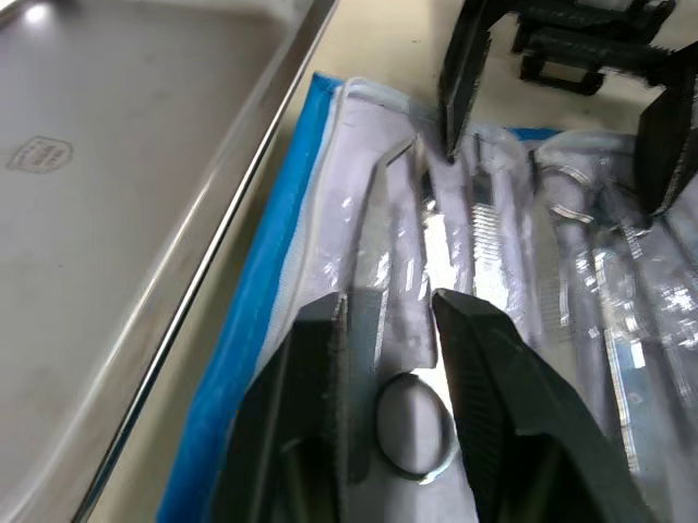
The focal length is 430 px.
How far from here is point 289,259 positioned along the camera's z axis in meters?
0.122

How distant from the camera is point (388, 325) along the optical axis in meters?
0.118

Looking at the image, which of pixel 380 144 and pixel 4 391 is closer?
pixel 4 391

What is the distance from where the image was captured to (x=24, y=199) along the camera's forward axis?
0.535ft

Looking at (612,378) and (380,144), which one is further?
(380,144)

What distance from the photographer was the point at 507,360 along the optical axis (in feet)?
0.223

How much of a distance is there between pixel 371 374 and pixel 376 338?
11 millimetres

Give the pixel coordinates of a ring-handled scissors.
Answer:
(410, 418)

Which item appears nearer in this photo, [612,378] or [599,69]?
[612,378]

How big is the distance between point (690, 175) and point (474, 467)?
0.132m

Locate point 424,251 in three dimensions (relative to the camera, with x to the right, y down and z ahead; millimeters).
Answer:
(23, -3, 135)

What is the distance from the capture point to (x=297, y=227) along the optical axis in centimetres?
12.8

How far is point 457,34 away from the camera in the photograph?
16.6cm

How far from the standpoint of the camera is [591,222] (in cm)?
15.1

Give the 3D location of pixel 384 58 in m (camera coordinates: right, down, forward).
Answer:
(0.018, -0.108, 0.225)

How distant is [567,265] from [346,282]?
7.5 centimetres

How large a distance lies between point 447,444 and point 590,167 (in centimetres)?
12.5

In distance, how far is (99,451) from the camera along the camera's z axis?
8.8 cm
